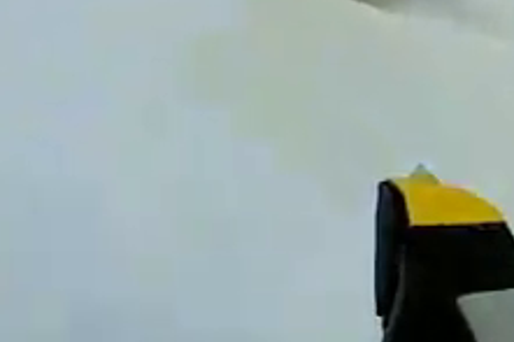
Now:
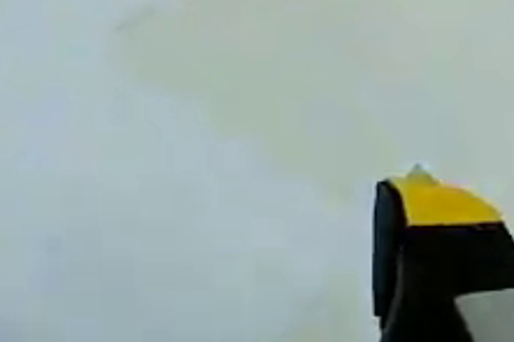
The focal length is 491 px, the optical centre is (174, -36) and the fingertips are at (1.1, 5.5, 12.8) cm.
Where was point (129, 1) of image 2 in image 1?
[175, 22]
